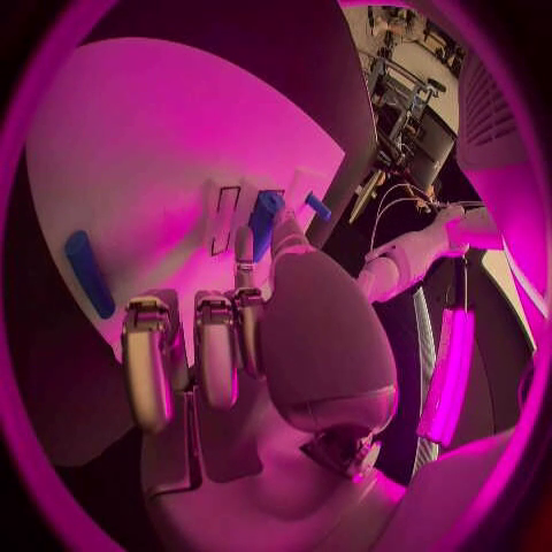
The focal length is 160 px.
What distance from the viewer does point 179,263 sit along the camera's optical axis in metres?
0.123

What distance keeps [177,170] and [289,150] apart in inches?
4.46

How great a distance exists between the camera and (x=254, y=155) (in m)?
0.117

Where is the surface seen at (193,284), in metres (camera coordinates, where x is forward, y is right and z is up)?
(0.154, -0.084, -0.009)

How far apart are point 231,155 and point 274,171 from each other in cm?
5.8

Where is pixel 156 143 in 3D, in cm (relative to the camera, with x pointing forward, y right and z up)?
(5.9, -6.3, 5.7)

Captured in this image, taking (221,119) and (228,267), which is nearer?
(221,119)

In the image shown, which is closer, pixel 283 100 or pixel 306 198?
pixel 283 100

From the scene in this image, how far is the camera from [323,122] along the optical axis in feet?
0.497

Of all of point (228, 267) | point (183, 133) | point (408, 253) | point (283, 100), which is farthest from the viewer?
point (408, 253)

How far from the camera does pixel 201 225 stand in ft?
0.394

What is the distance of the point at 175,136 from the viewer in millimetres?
64

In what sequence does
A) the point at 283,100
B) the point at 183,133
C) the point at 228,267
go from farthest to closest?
the point at 228,267
the point at 283,100
the point at 183,133

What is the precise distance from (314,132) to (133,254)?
0.204 meters

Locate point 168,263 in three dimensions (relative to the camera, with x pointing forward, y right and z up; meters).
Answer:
(0.113, -0.087, 0.007)

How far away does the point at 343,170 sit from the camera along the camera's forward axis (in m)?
0.311

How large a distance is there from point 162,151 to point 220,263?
11.7cm

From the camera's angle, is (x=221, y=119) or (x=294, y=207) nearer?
(x=221, y=119)

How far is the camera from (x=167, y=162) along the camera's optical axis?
2.76 inches

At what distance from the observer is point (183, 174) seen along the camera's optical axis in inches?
3.25

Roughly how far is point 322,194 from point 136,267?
1.030 feet

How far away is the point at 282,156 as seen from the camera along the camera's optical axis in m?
0.142

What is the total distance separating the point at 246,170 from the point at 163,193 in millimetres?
70
